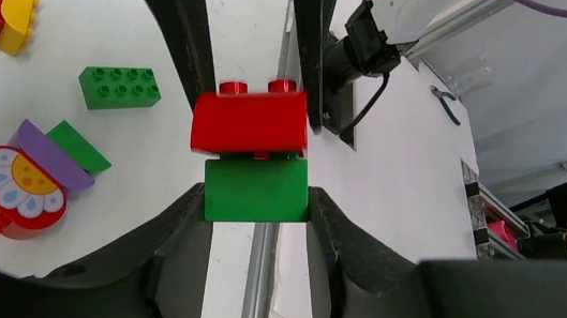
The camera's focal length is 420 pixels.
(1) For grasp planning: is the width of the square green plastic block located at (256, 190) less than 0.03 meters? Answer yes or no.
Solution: Yes
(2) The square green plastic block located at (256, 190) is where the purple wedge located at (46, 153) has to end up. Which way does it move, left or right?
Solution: Right
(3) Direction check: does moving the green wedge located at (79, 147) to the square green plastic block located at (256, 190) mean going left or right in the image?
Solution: Right
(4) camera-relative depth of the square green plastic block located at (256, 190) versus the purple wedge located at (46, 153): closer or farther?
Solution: Closer
